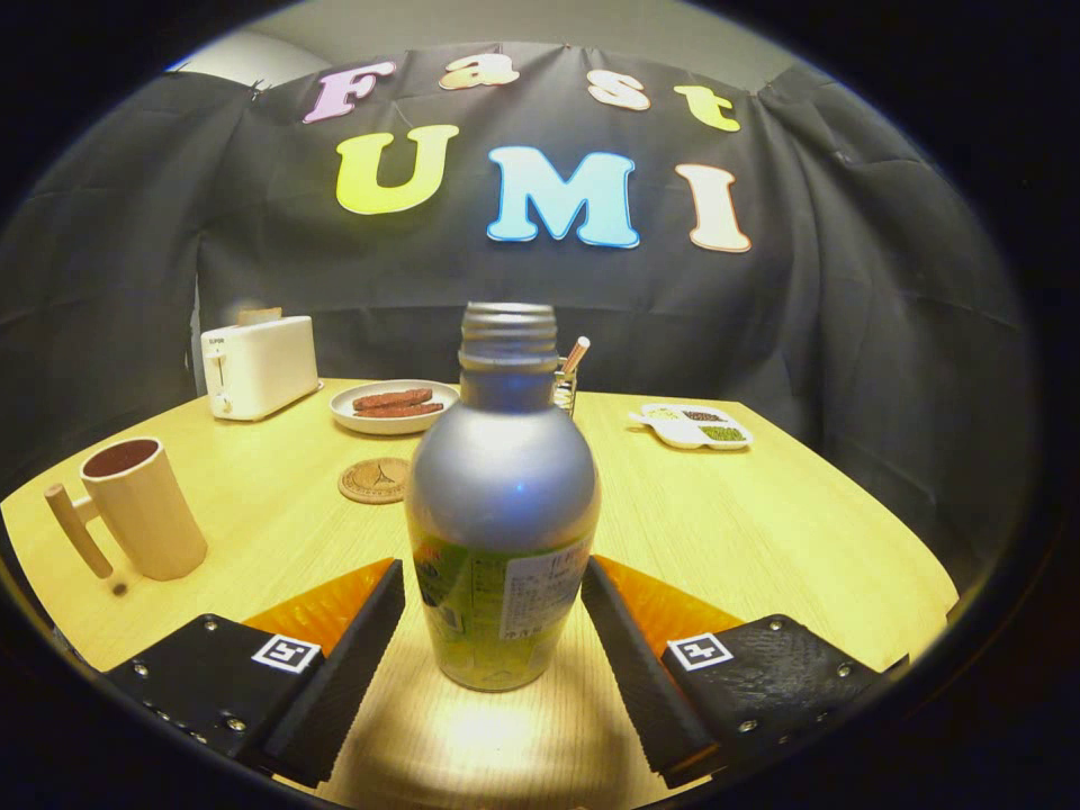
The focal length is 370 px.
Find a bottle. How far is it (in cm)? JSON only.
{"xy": [502, 529], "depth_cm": 8.9}
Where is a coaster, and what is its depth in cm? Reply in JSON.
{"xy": [374, 480], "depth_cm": 33.6}
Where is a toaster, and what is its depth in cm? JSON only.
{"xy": [260, 366], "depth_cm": 48.3}
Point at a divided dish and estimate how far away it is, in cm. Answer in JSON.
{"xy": [694, 428], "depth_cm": 44.7}
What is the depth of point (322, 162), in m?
0.663
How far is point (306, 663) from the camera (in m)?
0.060
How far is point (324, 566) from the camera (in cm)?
22.5
